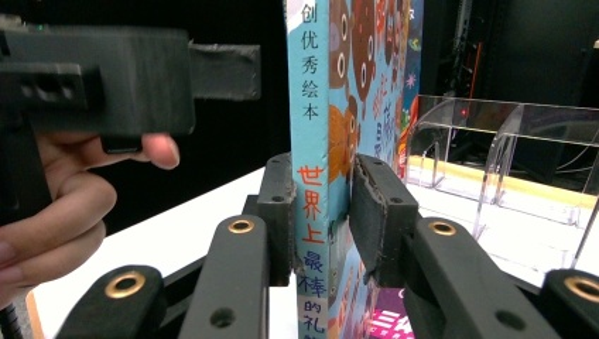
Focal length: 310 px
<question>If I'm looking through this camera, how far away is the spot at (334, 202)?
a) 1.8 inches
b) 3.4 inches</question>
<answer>b)</answer>
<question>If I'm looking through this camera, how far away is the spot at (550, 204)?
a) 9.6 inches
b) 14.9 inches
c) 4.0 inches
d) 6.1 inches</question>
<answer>b)</answer>
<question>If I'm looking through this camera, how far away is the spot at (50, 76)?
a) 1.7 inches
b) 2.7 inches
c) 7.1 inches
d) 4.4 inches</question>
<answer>d)</answer>
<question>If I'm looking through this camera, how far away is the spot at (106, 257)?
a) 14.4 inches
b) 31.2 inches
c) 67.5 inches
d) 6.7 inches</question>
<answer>a)</answer>
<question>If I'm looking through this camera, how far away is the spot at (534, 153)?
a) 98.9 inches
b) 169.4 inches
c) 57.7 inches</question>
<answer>c)</answer>
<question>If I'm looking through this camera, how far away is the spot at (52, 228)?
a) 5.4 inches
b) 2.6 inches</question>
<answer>a)</answer>
